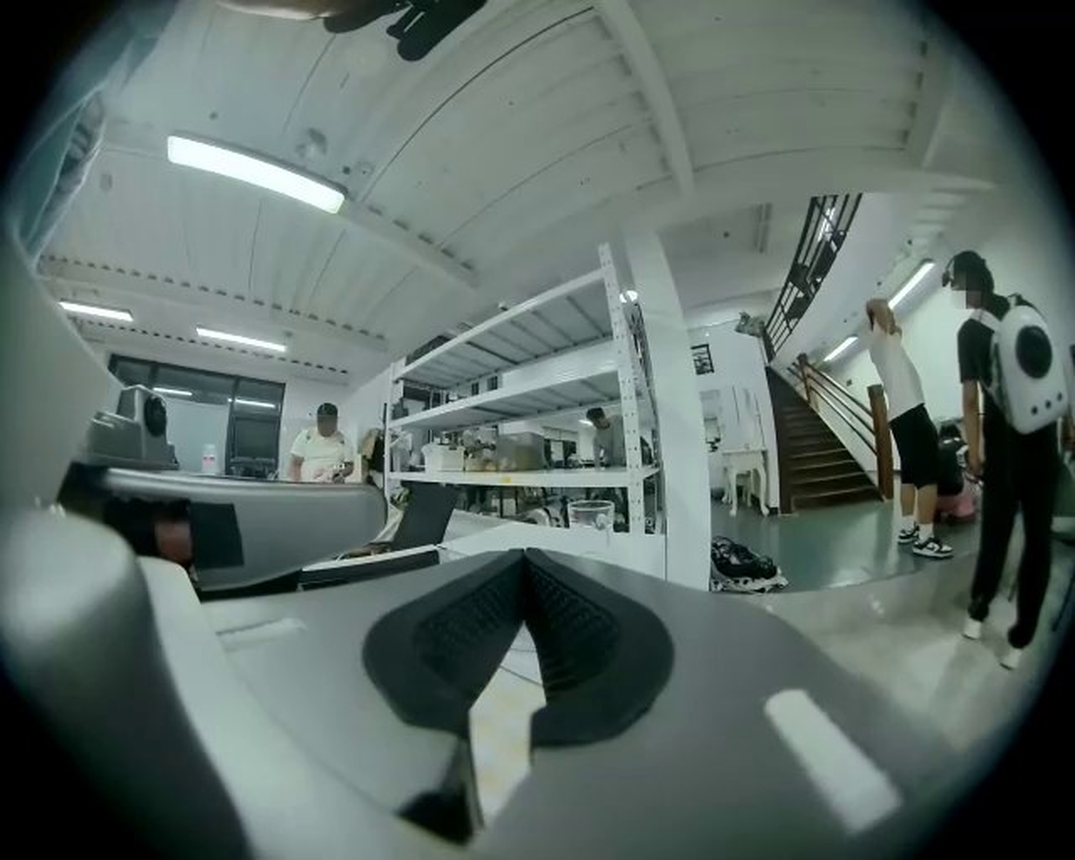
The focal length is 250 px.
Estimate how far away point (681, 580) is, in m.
1.01
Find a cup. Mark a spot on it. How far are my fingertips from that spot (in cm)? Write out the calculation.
Where the fingertips would meet: pixel (517, 543), depth: about 10.7 cm
Cup: pixel (590, 513), depth: about 39.5 cm
Forward = object depth - fingertip depth = 39.5 - 10.7 = 28.8 cm
Right of the fingertips: about 10.0 cm
Down from the fingertips: about 9.2 cm
Distance = sqrt(forward^2 + right^2 + down^2) = sqrt(28.8^2 + 10.0^2 + 9.2^2) = 31.8 cm
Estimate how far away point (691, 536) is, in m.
1.02
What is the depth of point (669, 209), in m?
1.22
